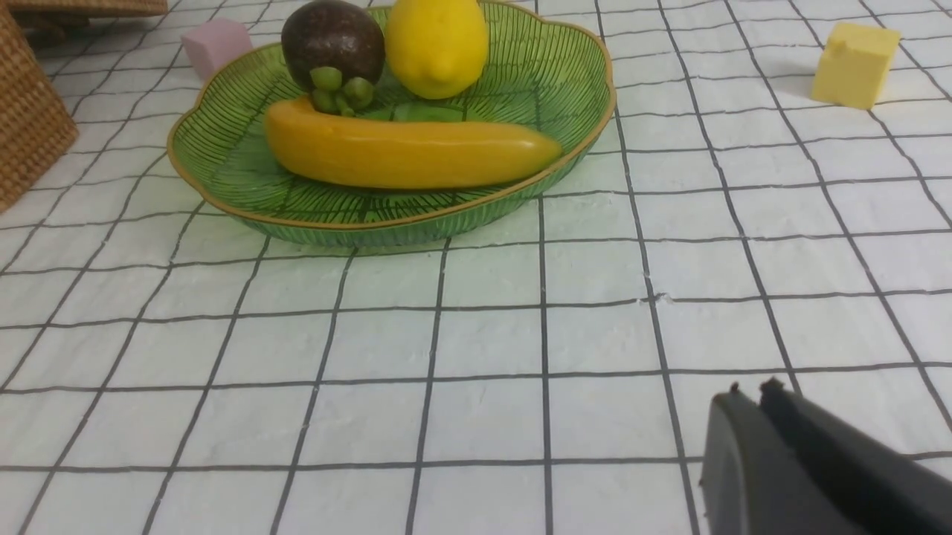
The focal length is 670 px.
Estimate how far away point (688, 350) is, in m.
0.274
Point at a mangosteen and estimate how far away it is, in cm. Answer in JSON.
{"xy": [332, 34], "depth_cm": 41.0}
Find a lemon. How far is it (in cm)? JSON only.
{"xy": [437, 32], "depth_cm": 40.1}
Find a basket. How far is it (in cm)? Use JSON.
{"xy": [38, 127], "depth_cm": 42.7}
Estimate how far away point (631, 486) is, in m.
0.235
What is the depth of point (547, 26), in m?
0.431
